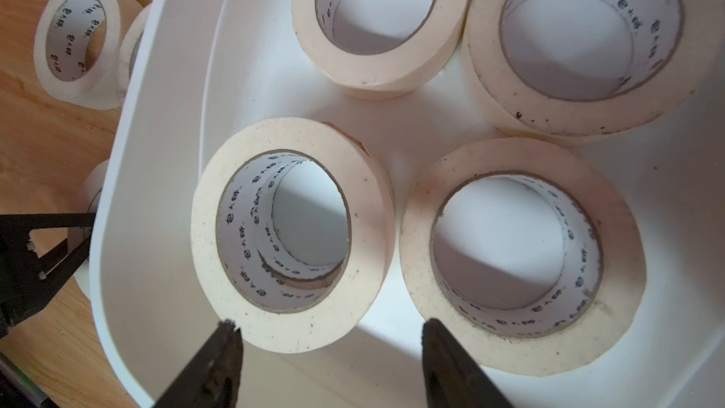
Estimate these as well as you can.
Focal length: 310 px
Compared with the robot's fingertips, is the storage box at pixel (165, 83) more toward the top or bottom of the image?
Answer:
The storage box at pixel (165, 83) is closer to the top edge than the robot's fingertips.
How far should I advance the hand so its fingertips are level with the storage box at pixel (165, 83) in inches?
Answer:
Estimated 5.6 inches.
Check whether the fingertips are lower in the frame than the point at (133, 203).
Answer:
Yes.
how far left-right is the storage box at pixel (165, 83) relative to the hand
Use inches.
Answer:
4.3 inches to the left or so.
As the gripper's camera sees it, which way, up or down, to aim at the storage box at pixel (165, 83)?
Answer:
Head up to aim at the storage box at pixel (165, 83).
